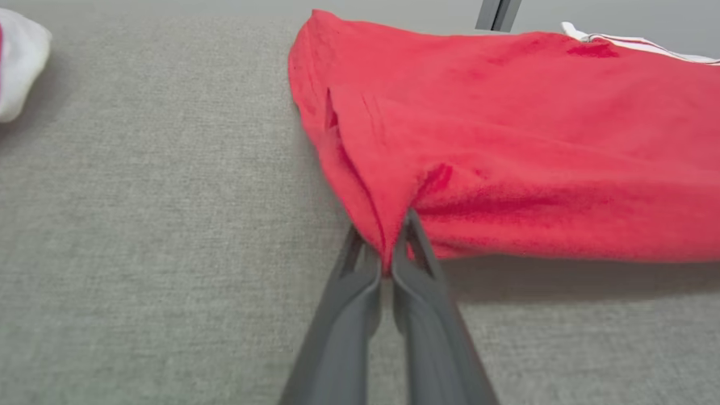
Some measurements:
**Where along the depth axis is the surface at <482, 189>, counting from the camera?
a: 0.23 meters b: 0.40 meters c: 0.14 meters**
c

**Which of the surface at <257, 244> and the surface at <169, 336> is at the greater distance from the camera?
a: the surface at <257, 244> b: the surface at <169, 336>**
a

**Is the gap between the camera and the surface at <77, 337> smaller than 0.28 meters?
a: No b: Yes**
b

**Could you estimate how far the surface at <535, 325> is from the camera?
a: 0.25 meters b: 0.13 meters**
b

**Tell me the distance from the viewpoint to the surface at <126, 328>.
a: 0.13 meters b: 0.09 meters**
a

